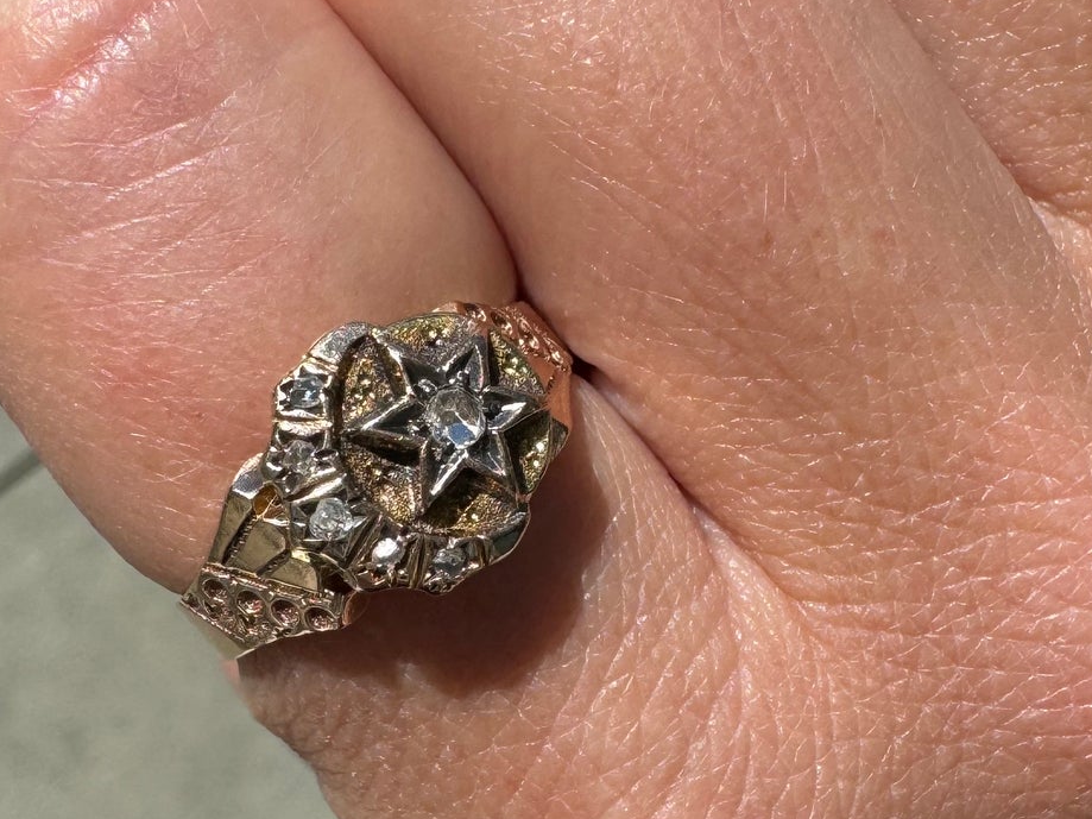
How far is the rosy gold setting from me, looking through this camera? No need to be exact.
roughly 4 in
